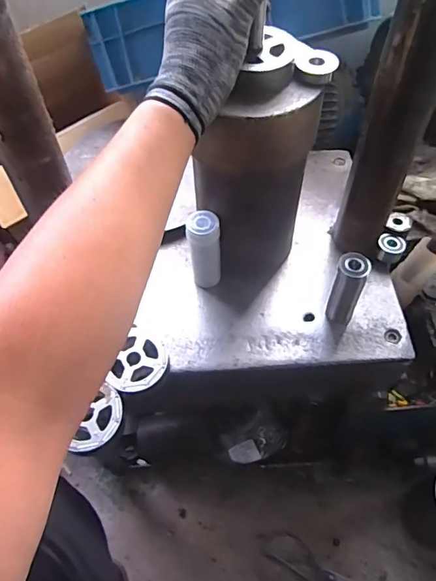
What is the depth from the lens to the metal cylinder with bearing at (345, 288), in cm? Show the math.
Edge pixels: (358, 253), (338, 325)
Physical span parallel to the image plane ≈ 9.0 cm
Span in the image = √((358 - 338)² + (325 - 253)²) = 75 px
Focal length ≈ 460 px
Distance from the camera = focal length · physical span / span in the image = 460 · 9.0 / 75 = 55.2 cm
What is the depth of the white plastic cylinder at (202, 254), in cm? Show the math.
Edge pixels: (202, 210), (203, 288)
Physical span parallel to the image plane ≈ 9.9 cm
Span in the image = √((203 - 202)² + (288 - 210)²) = 78 px
Distance from the camera = focal length · physical span / span in the image = 460 · 9.9 / 78 = 58.4 cm
